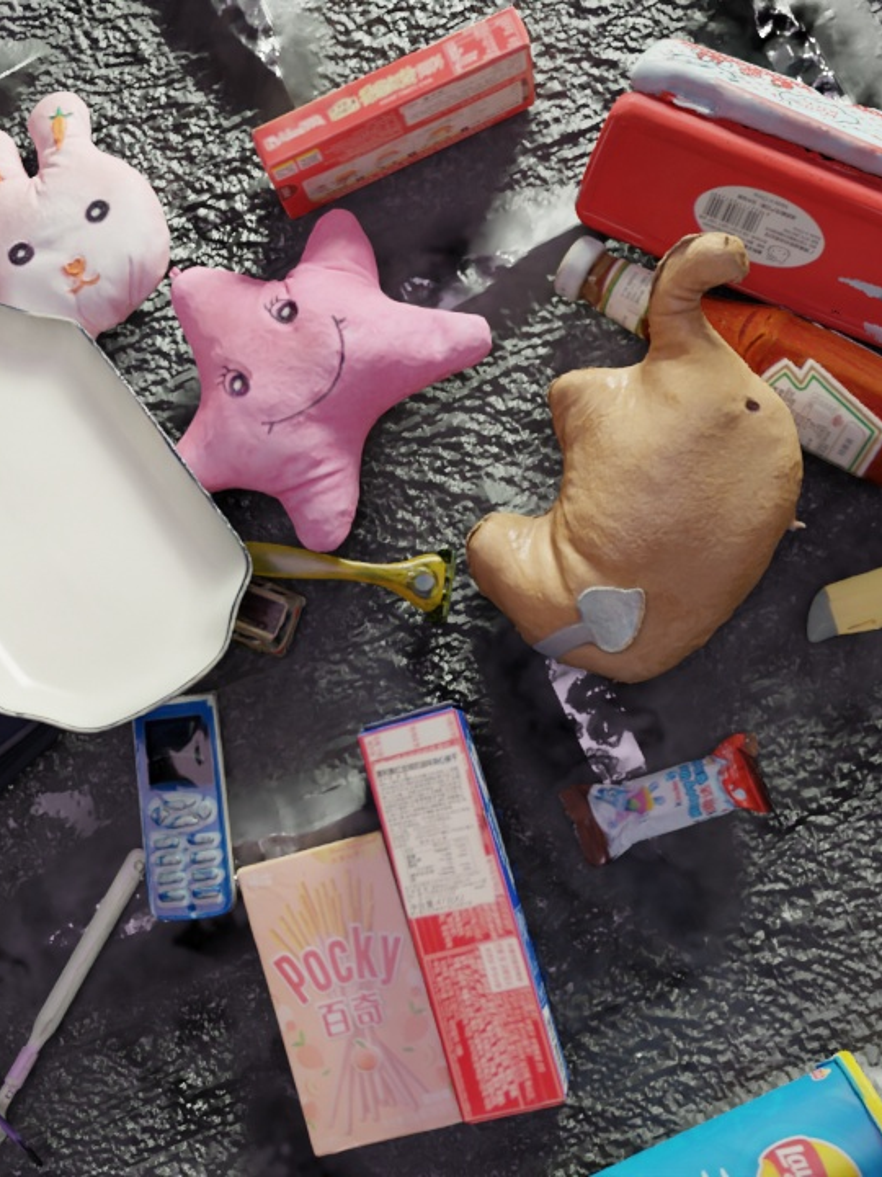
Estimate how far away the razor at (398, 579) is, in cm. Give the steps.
Opposite edges: (245, 544), (450, 591)
True size across the line of sight ~ 11.5 cm
Size in the image = sqrt((450 - 245)**2 + (591 - 544)**2) = 210 px
Focal length ~ 1500 px
Distance = focal length * true size / size in the image = 1500 * 11.5 / 210 = 82.1 cm
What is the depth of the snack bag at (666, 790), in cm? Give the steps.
Opposite edges: (574, 827), (759, 770)
True size across the line of sight ~ 10.1 cm
Size in the image = sqrt((759 - 574)**2 + (827 - 770)**2) = 194 px
Distance = focal length * true size / size in the image = 1500 * 10.1 / 194 = 78.1 cm
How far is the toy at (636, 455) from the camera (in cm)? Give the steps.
Opposite edges: (747, 254), (469, 572)
True size across the line of sight ~ 21.4 cm
Size in the image = sqrt((747 - 469)**2 + (572 - 254)**2) = 422 px
Distance = focal length * true size / size in the image = 1500 * 21.4 / 422 = 76.1 cm
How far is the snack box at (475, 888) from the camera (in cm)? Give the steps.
Opposite edges: (406, 715), (521, 1114)
True size across the line of sight ~ 21.8 cm
Size in the image = sqrt((521 - 406)**2 + (1114 - 715)**2) = 415 px
Distance = focal length * true size / size in the image = 1500 * 21.8 / 415 = 78.8 cm
